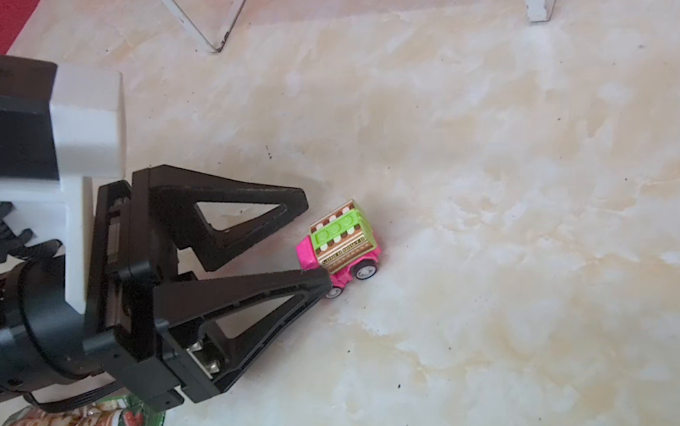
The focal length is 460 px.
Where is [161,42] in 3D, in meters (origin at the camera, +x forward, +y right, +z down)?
(0.501, -0.169, -0.151)

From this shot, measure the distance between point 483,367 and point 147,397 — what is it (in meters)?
0.160

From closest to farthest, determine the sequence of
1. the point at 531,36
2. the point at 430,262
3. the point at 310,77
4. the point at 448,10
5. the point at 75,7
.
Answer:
the point at 430,262 → the point at 531,36 → the point at 448,10 → the point at 310,77 → the point at 75,7

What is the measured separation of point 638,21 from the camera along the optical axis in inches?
9.66

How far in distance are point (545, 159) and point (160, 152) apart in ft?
1.024

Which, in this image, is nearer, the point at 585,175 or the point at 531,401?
the point at 531,401

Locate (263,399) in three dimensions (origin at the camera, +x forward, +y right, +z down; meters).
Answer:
(0.257, -0.042, 0.099)

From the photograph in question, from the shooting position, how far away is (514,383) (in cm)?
19.3

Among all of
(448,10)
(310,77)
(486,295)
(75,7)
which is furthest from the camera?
(75,7)

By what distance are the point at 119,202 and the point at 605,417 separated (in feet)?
0.825

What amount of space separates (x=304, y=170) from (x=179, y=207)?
0.089 metres

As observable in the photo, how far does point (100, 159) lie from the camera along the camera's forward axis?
18.4 cm

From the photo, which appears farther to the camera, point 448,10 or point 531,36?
point 448,10

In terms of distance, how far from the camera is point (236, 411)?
262mm

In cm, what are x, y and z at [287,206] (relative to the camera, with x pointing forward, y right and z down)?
(27.8, -2.8, -0.2)

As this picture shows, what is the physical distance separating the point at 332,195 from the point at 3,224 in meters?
0.161

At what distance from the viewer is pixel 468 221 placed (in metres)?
0.243

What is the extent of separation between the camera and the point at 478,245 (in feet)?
0.766

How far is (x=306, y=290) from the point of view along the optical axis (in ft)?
0.763

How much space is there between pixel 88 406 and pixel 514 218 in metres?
0.286

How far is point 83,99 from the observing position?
6.92 inches

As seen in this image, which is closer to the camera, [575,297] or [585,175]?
[575,297]

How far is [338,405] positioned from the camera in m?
0.232
